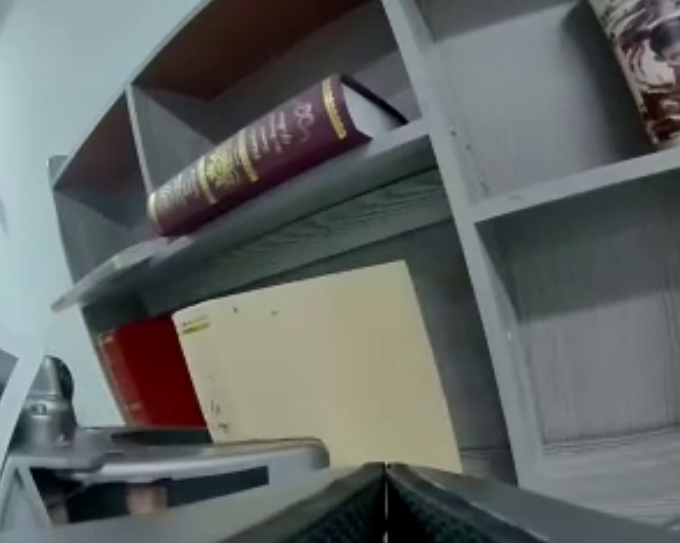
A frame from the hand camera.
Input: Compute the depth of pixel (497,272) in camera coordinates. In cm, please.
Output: approximately 25.9 centimetres
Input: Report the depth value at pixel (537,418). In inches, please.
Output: approximately 12.8 inches
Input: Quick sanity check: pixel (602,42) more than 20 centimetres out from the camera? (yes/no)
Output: yes
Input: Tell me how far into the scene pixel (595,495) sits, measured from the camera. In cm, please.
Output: approximately 22.4 centimetres
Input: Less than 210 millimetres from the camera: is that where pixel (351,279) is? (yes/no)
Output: yes
